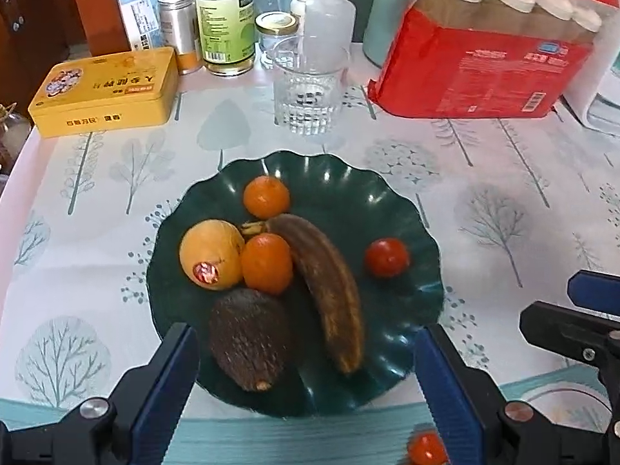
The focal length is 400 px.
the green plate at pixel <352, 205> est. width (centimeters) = 24.0
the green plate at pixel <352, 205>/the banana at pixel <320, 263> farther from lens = green plate
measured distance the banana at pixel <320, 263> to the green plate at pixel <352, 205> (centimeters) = 9.1
